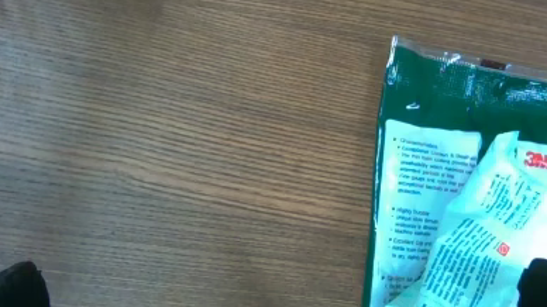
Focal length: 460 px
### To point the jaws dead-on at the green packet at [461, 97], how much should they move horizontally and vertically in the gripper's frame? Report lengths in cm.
The alignment correction needed for the green packet at [461, 97] in the end effector's frame is 9.6 centimetres to the right and 2.4 centimetres down.

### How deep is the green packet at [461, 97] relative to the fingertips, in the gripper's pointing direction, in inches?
About 6.3 inches along the axis.

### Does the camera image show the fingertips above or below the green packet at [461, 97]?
The fingertips appear below the green packet at [461, 97] in the camera image.

